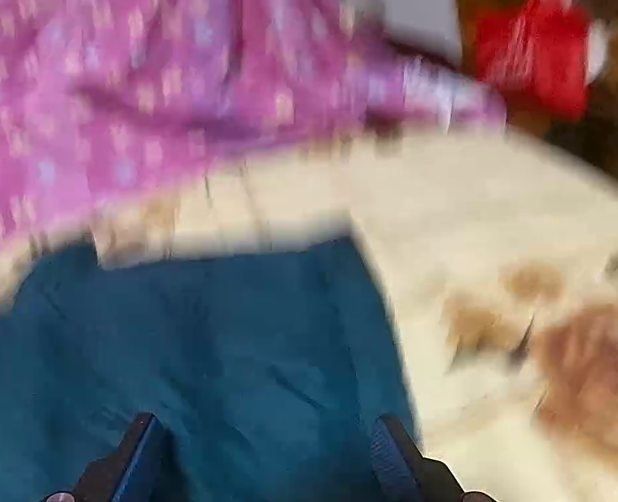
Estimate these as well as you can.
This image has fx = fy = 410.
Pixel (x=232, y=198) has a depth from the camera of 47.7 centimeters.
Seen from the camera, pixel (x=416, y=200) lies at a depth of 40.9 centimeters.
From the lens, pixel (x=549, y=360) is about 21.0 centimeters away.
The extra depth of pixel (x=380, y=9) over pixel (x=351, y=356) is 77.0 centimeters.
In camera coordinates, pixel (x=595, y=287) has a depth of 26.1 centimeters.
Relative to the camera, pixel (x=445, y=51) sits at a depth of 100.7 centimeters.
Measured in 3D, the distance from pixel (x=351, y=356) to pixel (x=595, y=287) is 23.1 centimeters.
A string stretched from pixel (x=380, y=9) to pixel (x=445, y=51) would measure 21.4 centimeters.
